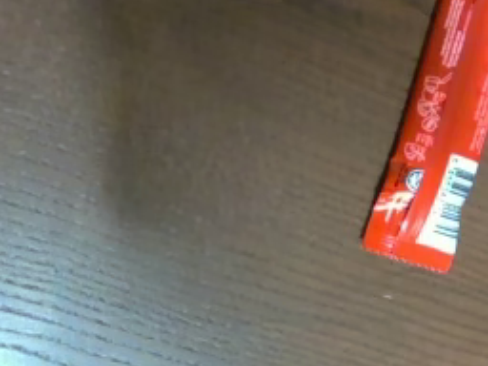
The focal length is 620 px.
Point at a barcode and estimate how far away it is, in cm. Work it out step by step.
Location: (441, 229)
Edges: (435, 247), (468, 159)
Apparent size = sqrt((468 - 435)**2 + (247 - 159)**2) = 94 px
Real size ~ 3.2 cm
Distance = focal length * real size / apparent size = 620 * 3.2 / 94 = 21.1 cm
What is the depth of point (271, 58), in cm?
20.2
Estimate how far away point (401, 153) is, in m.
0.213
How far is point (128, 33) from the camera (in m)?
0.190
